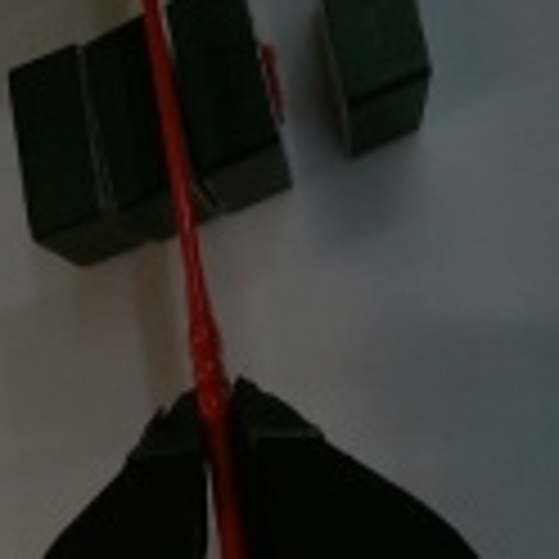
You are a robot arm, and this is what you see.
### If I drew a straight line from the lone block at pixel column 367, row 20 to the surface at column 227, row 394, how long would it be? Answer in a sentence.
The surface at column 227, row 394 lies at a distance from the lone block at pixel column 367, row 20 of about 9.0 cm.

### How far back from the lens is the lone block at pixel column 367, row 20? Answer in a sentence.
The lone block at pixel column 367, row 20 appears at a camera distance of 18.3 cm.

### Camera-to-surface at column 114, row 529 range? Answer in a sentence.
The depth at the surface at column 114, row 529 is 8.6 cm.

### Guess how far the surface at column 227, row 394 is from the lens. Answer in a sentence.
In camera coordinates, the surface at column 227, row 394 has a depth of 12.8 cm.

